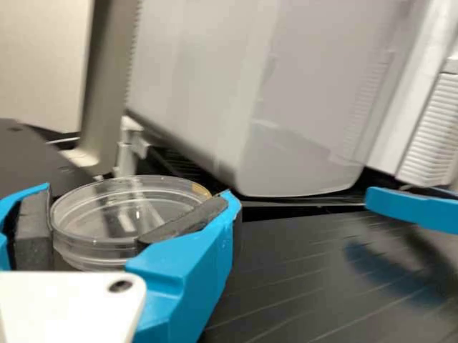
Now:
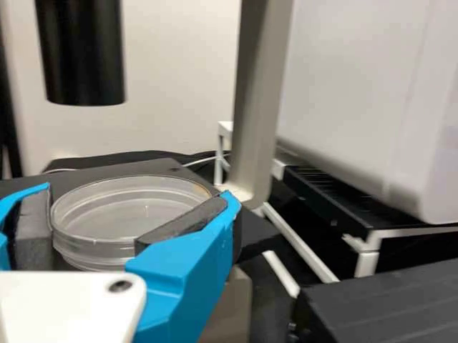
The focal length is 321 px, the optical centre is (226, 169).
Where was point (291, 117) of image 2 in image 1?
[157, 100]
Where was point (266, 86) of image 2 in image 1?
[115, 58]
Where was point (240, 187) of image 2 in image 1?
[86, 154]
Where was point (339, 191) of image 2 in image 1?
[188, 169]
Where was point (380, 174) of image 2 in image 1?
[212, 153]
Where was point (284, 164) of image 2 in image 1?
[147, 144]
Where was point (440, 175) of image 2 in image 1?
[251, 156]
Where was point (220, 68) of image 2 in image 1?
hidden
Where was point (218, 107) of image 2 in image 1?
hidden
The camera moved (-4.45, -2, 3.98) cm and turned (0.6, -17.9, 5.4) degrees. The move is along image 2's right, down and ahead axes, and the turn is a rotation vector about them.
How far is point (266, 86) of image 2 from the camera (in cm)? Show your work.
Match in image 1: (115, 58)
Lens distortion: small
Without the rotation = (115, 58) rotated by (-0.6, 17.9, -5.4) degrees = (210, 74)
Parallax in x = 210 - 266 = -56 px
Pixels from centre = 210 - 226 = -16 px
Depth = (focal length × move right - pixels from centre × move ahead) / parallax = (321 × (-4.45) - (-16) × 3.98) / (-56) = (-1428.45 - (-63.68)) / (-56) = -1364.77 / (-56) = 24.4 cm
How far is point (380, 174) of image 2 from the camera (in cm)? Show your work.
Match in image 1: (212, 153)
Lens distortion: small
Without the rotation = (212, 153) rotated by (-0.6, 17.9, -5.4) degrees = (313, 152)
Parallax in x = 313 - 380 = -67 px
Pixels from centre = 313 - 226 = 87 px
Depth = (focal length × move right - pixels from centre × move ahead) / parallax = (321 × (-4.45) - 87 × 3.98) / (-67) = (-1428.45 - 346.26) / (-67) = -1774.71 / (-67) = 26.5 cm
